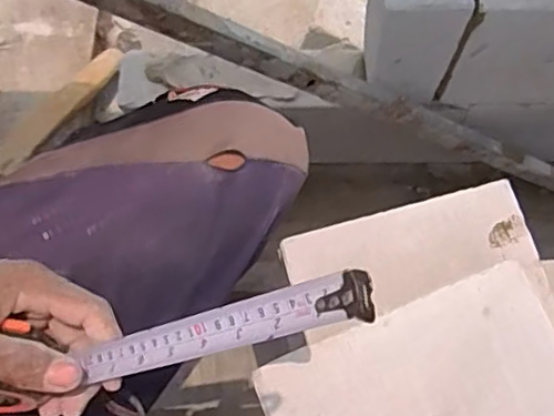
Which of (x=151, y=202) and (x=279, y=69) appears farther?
(x=279, y=69)

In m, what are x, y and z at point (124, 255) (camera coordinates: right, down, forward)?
(-0.108, 0.034, 0.489)

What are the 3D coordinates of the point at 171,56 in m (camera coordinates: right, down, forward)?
(-0.119, -0.173, 0.773)

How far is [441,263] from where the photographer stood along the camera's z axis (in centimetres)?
53.6

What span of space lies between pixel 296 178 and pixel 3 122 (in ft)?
1.81

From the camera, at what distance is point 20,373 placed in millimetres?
363

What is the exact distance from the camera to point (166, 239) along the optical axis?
49.3 centimetres

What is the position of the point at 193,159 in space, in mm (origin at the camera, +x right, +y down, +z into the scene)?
(-60, -35, 492)

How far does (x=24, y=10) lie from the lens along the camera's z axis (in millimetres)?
978

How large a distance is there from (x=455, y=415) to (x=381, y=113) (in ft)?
1.12

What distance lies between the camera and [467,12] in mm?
575

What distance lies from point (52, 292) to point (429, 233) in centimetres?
29.1

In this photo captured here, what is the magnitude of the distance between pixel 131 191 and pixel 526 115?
500 mm

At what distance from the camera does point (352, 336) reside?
1.450 ft

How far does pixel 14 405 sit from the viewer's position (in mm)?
420

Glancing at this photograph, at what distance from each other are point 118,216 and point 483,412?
0.921ft

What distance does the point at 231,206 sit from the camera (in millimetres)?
500

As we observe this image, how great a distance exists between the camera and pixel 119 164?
19.21 inches

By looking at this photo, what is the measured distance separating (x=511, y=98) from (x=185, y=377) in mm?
494
